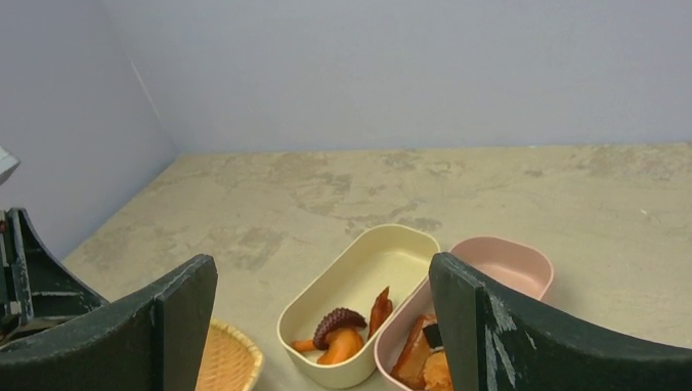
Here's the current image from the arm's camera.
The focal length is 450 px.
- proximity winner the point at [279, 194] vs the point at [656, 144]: The point at [656, 144].
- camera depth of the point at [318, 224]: 62.3 centimetres.
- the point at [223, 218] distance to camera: 69.8 centimetres.
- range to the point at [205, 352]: 44.0 centimetres.
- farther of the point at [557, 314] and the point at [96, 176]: The point at [96, 176].
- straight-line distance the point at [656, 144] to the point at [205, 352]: 60.0 centimetres.
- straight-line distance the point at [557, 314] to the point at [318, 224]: 53.5 centimetres.
